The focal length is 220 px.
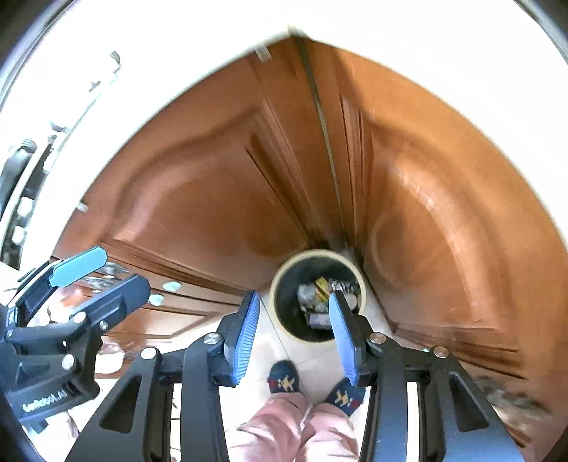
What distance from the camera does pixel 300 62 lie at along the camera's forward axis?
175mm

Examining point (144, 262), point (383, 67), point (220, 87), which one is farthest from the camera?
point (144, 262)

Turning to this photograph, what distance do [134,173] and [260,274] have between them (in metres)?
0.57

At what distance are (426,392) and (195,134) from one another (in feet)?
0.91

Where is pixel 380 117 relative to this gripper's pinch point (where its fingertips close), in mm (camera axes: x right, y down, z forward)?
(68, -134, 12)

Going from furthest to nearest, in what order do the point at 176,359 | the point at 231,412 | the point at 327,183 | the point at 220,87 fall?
the point at 231,412 > the point at 327,183 > the point at 220,87 > the point at 176,359

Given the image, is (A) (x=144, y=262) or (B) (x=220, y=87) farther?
(A) (x=144, y=262)

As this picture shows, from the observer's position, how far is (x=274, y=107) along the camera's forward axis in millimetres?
223

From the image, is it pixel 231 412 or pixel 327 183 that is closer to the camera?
pixel 327 183

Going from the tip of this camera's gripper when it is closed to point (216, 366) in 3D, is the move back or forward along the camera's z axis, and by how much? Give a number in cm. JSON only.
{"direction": "back", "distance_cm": 6.2}

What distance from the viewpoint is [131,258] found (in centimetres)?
31.4

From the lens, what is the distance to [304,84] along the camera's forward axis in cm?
20.7

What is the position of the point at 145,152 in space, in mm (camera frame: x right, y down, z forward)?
(-160, -99, 187)

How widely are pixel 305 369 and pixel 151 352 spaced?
76.3 centimetres

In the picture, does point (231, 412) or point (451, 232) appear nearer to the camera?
point (451, 232)

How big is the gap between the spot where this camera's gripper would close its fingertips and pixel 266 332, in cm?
72.7

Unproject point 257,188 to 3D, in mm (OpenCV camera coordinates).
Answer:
(-56, -89, 351)

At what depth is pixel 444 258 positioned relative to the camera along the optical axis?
16.8cm

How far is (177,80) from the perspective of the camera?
0.430ft

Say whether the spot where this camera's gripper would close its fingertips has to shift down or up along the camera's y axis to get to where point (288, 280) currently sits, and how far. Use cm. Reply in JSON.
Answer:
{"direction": "down", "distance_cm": 7.7}

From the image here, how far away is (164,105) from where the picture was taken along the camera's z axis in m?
0.15

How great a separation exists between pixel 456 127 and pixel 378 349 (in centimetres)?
10.9

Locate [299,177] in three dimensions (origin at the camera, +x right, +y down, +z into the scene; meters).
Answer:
(0.014, -0.114, 0.373)

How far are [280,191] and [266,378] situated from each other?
2.284 ft

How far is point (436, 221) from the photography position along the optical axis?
152mm

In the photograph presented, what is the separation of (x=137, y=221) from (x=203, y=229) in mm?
130

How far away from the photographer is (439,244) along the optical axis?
0.547 ft
